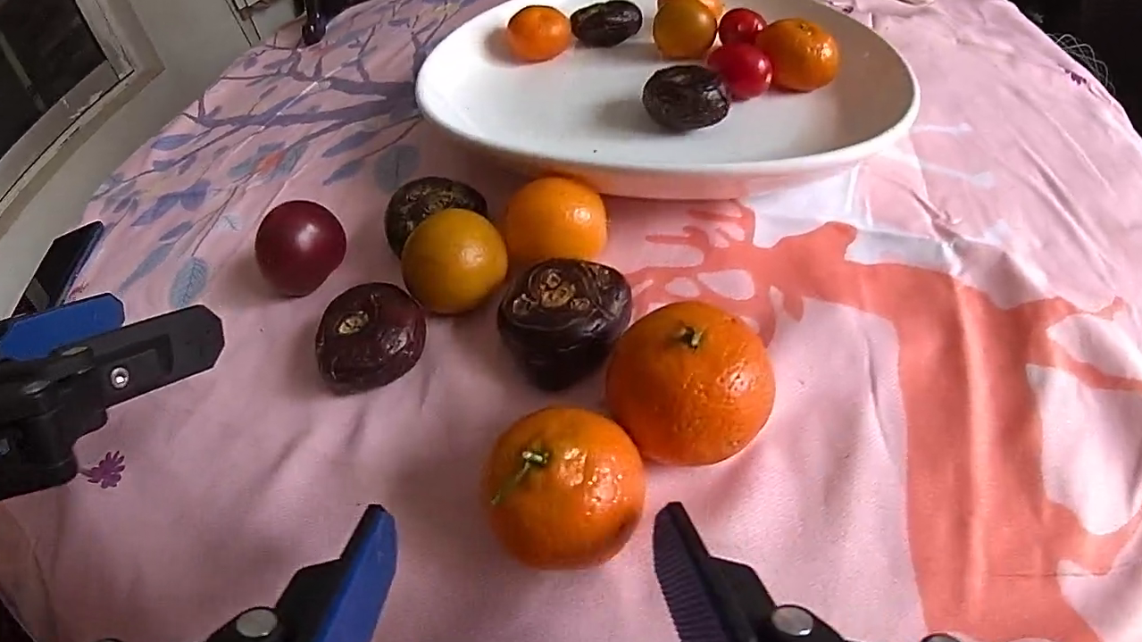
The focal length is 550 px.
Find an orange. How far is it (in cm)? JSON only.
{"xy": [565, 484], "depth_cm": 11.8}
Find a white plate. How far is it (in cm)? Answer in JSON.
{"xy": [570, 117], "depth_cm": 24.9}
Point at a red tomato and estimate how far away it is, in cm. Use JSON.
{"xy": [744, 64], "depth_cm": 21.5}
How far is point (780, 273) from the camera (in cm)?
17.9
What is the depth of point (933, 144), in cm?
20.0
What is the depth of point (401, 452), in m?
0.17
